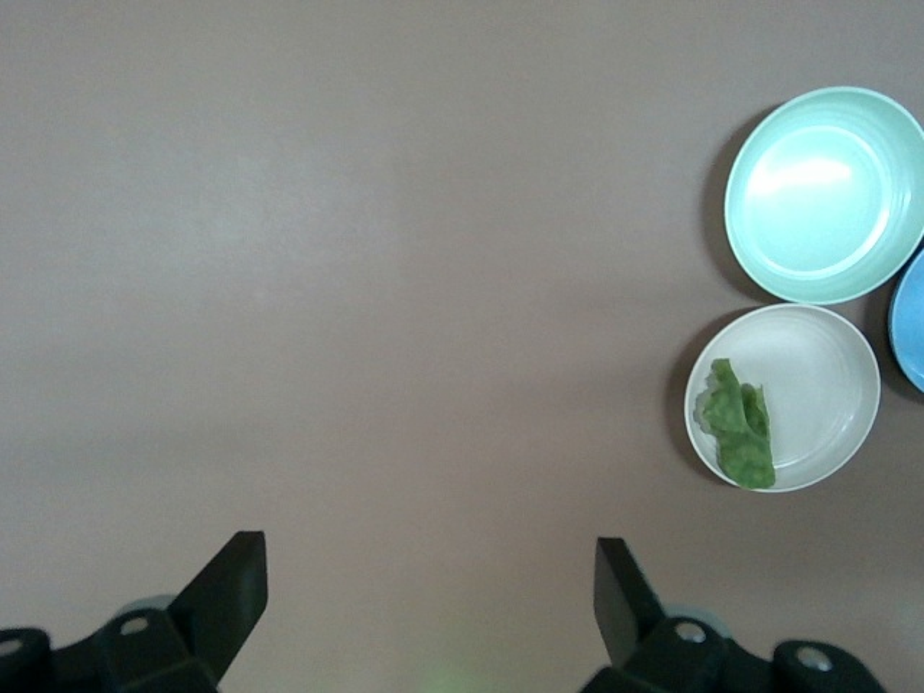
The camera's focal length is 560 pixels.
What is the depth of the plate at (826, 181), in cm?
52.1
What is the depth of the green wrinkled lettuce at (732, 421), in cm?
57.8
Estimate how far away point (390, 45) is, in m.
0.518
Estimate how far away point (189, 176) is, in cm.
53.9
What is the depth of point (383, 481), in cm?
60.0
